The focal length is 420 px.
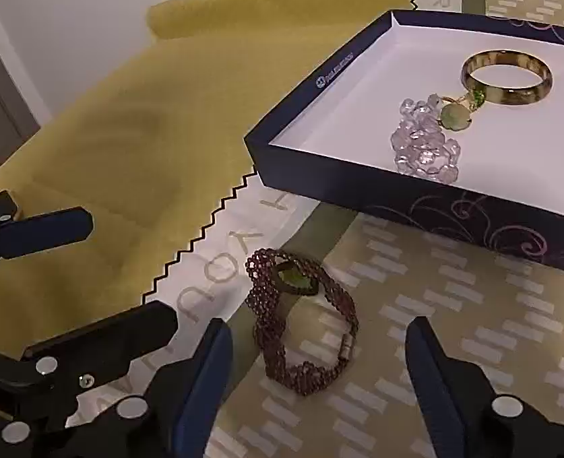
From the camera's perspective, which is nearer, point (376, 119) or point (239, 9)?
point (376, 119)

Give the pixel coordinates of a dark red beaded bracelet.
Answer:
(302, 325)

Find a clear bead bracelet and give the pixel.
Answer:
(424,143)

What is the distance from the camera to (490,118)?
211mm

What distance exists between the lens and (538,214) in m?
0.128

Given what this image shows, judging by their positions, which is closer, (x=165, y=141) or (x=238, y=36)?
(x=165, y=141)

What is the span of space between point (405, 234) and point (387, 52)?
0.593 feet

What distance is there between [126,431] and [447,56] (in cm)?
29.9

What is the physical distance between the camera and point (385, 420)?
0.127m

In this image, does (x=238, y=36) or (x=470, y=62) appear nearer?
(x=470, y=62)

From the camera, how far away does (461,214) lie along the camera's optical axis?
15.3 centimetres

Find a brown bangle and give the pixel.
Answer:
(506, 79)

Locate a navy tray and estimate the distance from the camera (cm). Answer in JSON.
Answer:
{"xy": [536, 232], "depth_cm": 13.4}

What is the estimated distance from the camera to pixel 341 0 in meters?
0.378

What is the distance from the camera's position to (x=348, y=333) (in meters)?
0.152

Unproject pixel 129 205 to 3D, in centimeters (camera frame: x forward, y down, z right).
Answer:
(26.0, -1.5, -10.1)

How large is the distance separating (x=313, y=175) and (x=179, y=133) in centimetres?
15.1

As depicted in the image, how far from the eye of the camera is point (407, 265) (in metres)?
0.168

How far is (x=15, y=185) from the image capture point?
1.140 ft

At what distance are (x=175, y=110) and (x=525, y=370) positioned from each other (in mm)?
317

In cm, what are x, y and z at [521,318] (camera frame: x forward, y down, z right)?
(13.4, 3.4, 8.9)
